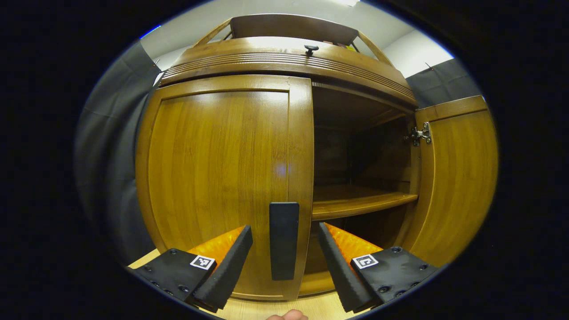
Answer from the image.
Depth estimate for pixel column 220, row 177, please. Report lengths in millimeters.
154 millimeters from the camera.
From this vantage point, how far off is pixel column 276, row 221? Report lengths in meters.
I'd say 0.124 meters.
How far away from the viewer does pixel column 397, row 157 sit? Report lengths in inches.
Its depth is about 11.1 inches.
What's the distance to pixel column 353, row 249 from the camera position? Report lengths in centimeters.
Estimated at 8.2 centimeters.
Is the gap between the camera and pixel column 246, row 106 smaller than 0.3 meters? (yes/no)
Yes
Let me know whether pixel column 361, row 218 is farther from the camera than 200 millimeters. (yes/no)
Yes
